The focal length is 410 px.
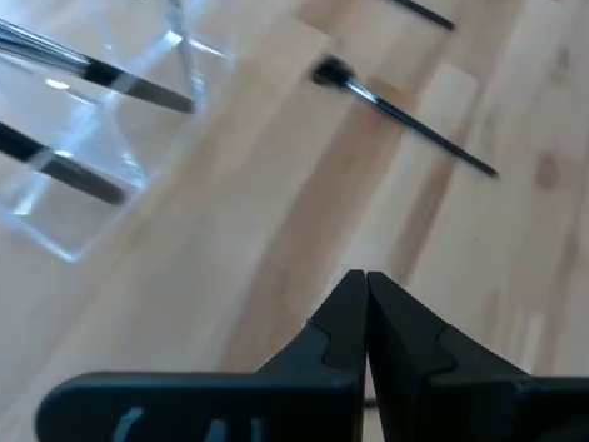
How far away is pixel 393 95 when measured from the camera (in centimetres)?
30.1

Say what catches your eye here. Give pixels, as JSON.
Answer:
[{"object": "small clear holder", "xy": [69, 132]}]

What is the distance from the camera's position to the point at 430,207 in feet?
0.868

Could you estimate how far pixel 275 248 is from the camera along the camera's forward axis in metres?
0.246

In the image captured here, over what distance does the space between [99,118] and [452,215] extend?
23.9cm

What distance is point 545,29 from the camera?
34.7 cm

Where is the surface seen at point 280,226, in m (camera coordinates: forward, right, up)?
(0.252, -0.008, -0.003)

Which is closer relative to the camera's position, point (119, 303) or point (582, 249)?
point (119, 303)

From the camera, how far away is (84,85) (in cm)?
28.3

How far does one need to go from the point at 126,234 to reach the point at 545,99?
328 mm

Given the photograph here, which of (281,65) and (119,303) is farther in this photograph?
(281,65)

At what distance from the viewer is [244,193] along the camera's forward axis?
25.9 cm

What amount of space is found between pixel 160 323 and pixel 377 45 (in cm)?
25.8

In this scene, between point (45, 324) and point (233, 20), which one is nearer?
point (45, 324)

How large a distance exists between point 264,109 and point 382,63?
0.342 ft

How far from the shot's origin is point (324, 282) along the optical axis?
239 mm

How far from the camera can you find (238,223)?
9.86 inches

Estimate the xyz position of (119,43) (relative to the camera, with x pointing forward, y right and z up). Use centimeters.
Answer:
(30.1, -12.4, 12.7)
